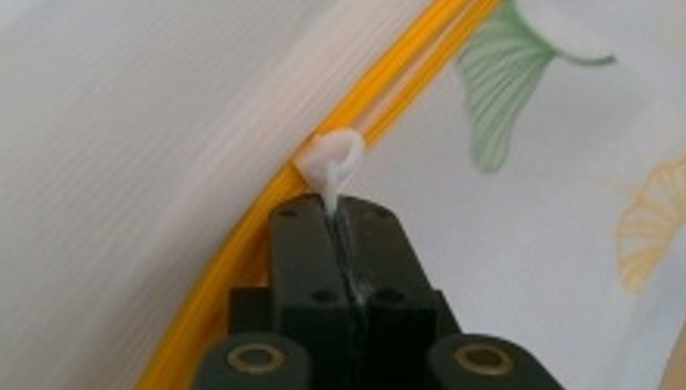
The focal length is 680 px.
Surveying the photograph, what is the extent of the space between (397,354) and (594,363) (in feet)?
0.378

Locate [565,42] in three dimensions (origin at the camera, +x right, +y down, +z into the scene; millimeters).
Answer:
(61, -42, 200)

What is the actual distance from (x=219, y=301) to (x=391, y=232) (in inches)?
1.24

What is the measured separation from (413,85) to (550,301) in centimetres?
6.4

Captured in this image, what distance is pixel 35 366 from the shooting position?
3.55 inches

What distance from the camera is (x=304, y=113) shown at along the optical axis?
0.447 ft

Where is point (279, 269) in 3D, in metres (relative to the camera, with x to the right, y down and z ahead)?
(-0.009, 0.010, 0.092)

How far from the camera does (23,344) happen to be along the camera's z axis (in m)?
0.090

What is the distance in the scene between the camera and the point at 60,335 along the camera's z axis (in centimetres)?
9.3

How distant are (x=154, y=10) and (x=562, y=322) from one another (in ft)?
0.405

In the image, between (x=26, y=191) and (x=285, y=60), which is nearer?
(x=26, y=191)

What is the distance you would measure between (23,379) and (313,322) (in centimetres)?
4.3

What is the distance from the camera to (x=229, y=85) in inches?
5.02

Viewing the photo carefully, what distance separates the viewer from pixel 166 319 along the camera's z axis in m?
0.107

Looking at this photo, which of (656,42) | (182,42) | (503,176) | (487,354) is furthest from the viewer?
(656,42)

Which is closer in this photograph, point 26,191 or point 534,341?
point 26,191

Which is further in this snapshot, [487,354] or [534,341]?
[534,341]

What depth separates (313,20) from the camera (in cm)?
14.8

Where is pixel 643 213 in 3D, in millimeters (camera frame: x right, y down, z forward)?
(84, 6, 203)

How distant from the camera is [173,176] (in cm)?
11.2

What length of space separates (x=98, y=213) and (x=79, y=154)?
0.044ft

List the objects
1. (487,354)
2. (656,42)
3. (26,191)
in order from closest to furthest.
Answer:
(487,354)
(26,191)
(656,42)

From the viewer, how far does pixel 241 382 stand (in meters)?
0.068
